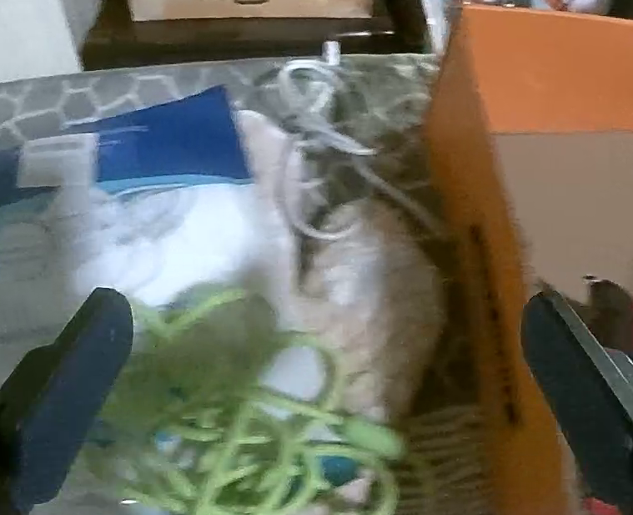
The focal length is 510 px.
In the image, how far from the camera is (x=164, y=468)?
7.01 inches

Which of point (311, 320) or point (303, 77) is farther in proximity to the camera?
point (303, 77)

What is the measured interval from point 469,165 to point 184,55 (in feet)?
1.701

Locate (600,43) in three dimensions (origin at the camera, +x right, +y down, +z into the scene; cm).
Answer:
(17.0, -11.9, 25.2)

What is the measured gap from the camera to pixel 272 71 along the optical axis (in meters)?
0.329

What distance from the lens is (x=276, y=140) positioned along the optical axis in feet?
0.866

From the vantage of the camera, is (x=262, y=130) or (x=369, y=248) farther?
(x=262, y=130)

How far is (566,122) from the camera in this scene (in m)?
0.309

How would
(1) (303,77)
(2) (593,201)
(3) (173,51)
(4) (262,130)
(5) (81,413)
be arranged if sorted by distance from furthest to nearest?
(3) (173,51) → (1) (303,77) → (2) (593,201) → (4) (262,130) → (5) (81,413)

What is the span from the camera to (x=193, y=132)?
0.248 metres

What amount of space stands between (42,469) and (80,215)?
172 millimetres

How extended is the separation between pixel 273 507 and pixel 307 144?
20.6 cm

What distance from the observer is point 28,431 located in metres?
0.069

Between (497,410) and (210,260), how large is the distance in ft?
0.468

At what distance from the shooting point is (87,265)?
0.216m

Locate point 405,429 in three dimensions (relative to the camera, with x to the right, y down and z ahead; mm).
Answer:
(39, 79, 224)

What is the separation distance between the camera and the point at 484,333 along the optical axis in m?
0.220

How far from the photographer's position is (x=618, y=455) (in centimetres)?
7.0

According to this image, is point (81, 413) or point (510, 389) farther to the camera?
point (510, 389)

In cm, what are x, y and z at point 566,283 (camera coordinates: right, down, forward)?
(13.8, 1.9, 26.5)

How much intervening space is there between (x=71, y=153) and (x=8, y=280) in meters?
0.070

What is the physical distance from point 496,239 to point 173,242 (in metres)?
0.140

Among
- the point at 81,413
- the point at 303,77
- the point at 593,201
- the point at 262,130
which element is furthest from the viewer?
the point at 303,77
